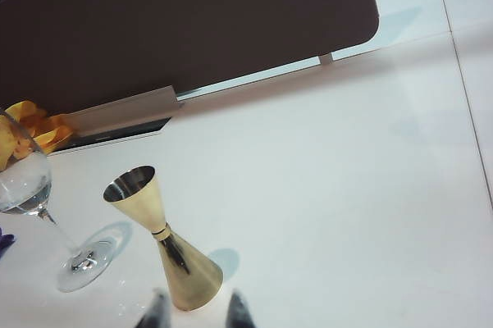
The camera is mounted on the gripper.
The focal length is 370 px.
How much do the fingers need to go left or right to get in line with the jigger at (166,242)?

5.3 cm left

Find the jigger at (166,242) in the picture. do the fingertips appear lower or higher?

Lower

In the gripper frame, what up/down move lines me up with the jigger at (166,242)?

14.5 cm down

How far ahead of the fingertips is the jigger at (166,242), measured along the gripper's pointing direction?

Approximately 16.6 cm

